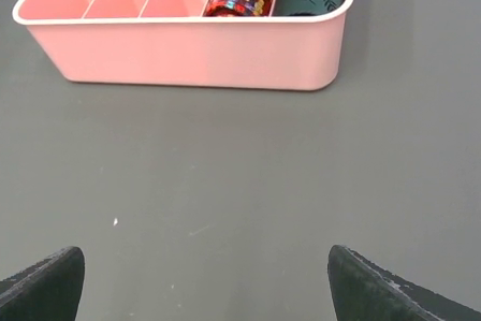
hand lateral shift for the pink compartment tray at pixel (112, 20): Left 83 mm
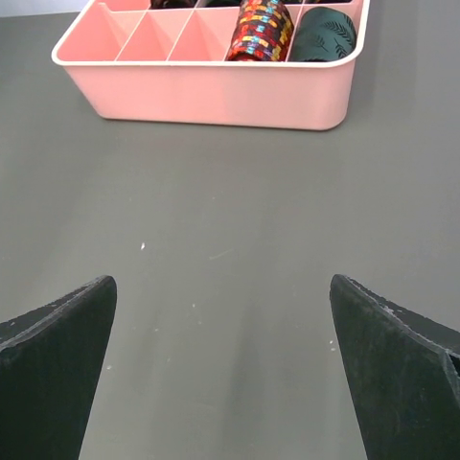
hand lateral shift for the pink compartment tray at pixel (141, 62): Left 79 mm
